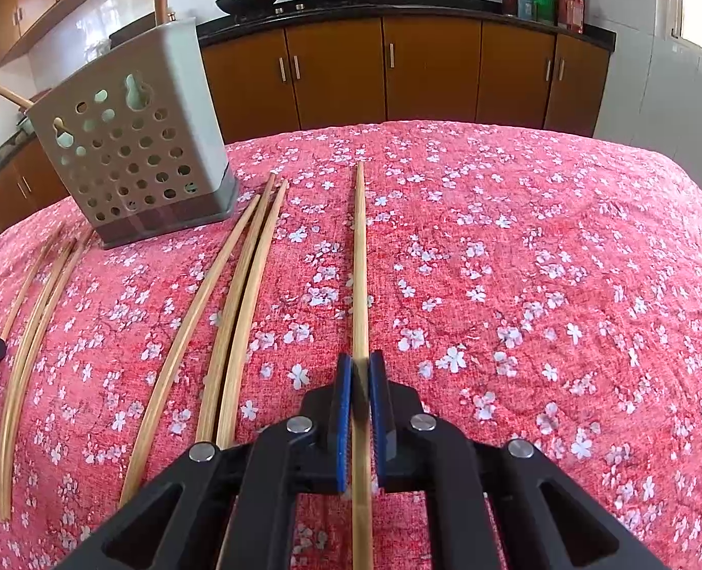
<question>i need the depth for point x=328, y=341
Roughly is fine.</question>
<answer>14 centimetres.</answer>
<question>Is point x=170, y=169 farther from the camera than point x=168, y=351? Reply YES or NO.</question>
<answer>YES.</answer>
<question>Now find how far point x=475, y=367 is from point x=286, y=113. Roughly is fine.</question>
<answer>135 centimetres.</answer>
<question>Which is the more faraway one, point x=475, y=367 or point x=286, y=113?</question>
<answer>Point x=286, y=113.</answer>
